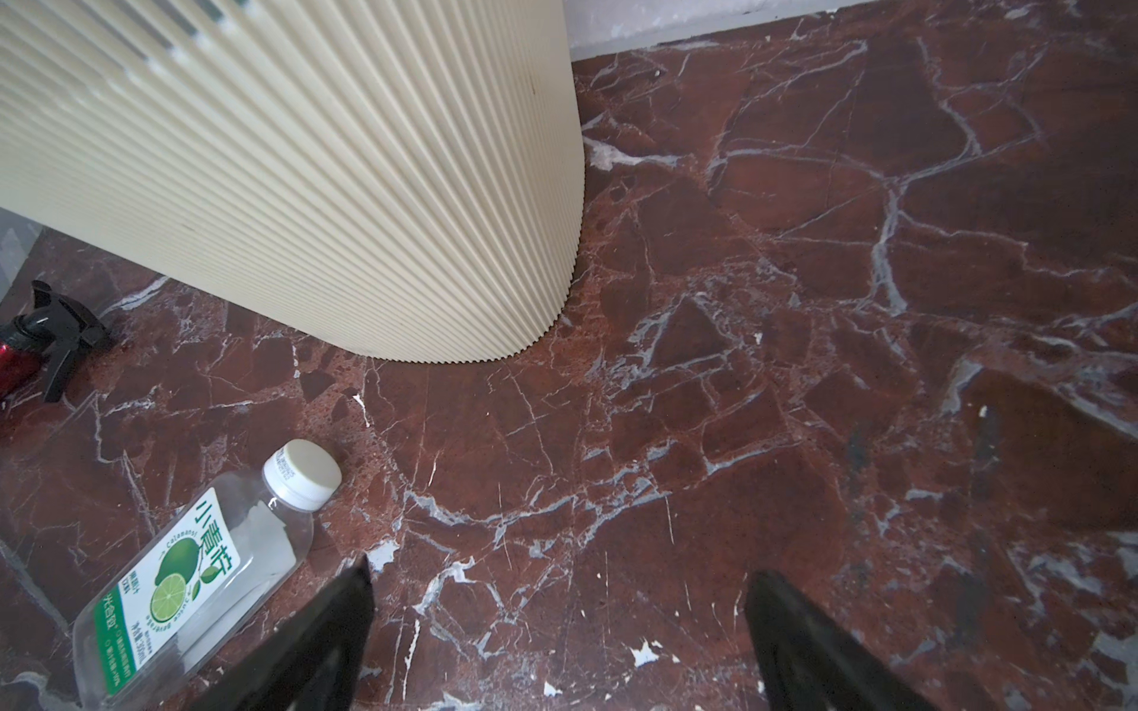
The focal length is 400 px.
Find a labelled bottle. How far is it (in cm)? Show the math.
Position in the image: (191, 588)
Edges: (158, 534), (246, 621)
Size in pixels = sqrt((246 - 158)**2 + (621 - 534)**2) = 124 px
Actual size ~ 7.1 cm
Depth = focal length * actual size / size in pixels = 400 * 7.1 / 124 = 22.9 cm
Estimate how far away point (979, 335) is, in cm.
20.2
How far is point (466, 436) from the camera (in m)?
0.254
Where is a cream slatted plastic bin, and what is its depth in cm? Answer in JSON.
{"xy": [329, 159], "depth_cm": 10.7}
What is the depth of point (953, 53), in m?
0.253
